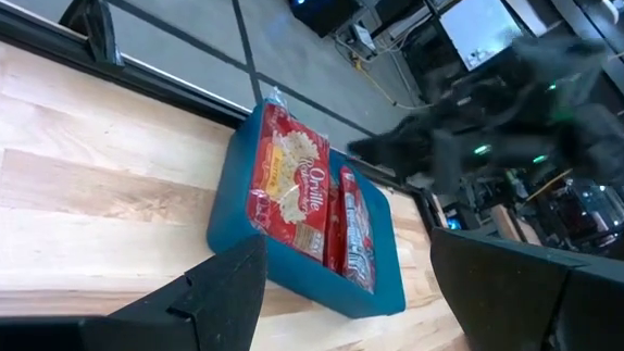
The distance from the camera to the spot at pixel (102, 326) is 4.0 centimeters.
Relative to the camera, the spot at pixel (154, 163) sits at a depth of 36.4 centimeters.
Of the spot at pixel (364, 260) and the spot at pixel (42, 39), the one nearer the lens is the spot at pixel (42, 39).
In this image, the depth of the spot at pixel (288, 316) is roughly 40.8 centimeters.
